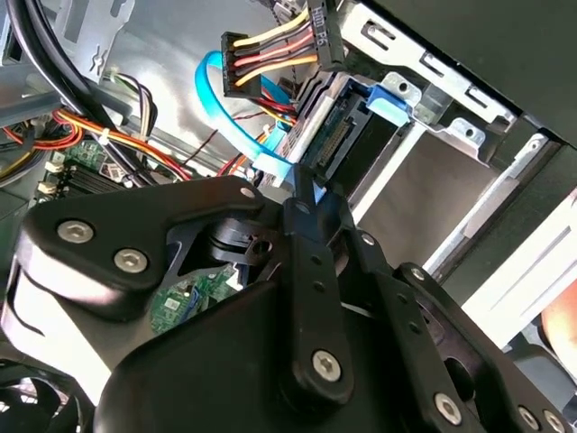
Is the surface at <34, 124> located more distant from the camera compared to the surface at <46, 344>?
Yep
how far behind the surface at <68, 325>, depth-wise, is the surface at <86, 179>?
Around 22.7cm, I think.
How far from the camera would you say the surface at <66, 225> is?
About 7.1cm.
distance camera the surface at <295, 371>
Maybe 6.2cm.
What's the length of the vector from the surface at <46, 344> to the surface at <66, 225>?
Best guess: 2.6cm.
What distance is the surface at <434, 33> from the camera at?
I'd say 12.0cm.
